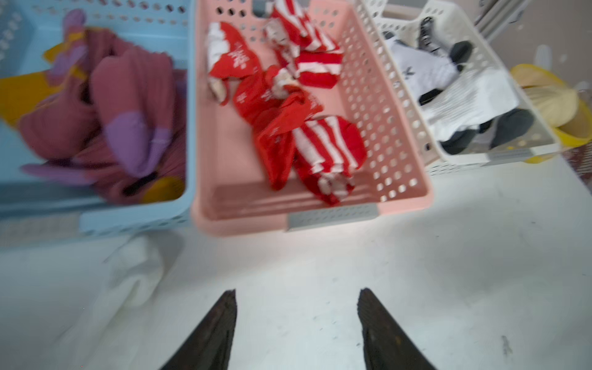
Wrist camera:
### With the spot at (x=82, y=112) as zero, what's the depth of the spot at (x=391, y=219)? [mm] No need to be exact. Digits only.
110

### how far away is the spot at (x=231, y=74) from the camera in this shot
[mm] No need to be exact. Digits only.
233

### What's the depth of the spot at (x=318, y=329) in this frame? [mm] No need to be exact. Digits only.
204

### What's the distance to the spot at (x=509, y=264) from the camera position? [mm] No need to be exact. Digits only.
283

### Camera distance of the spot at (x=396, y=44)? [mm] No need to be exact. Digits only.
321

### Estimate depth: the spot at (x=515, y=145). [mm] No need to be exact. Digits only.
314

